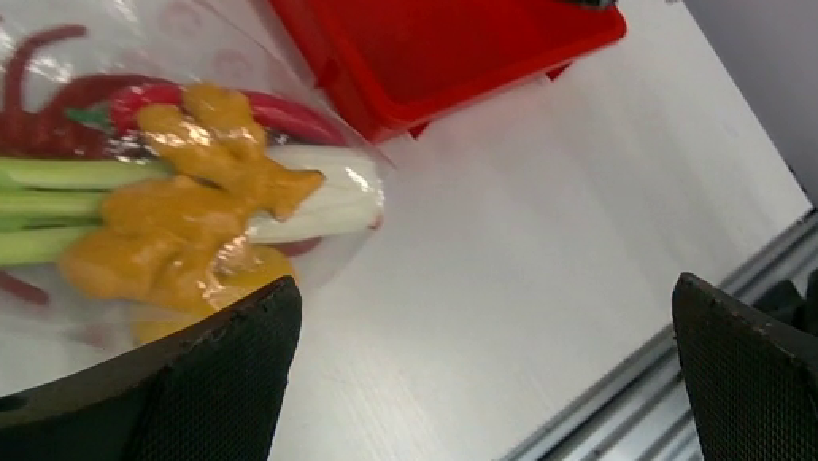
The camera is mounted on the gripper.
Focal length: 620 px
Would lining up on the green stalk near [38, 245] mean heading right? Reply YES or NO.
=> NO
What's the distance from my viewpoint to the green stalk near [38, 245] (metres)?
=> 0.306 meters.
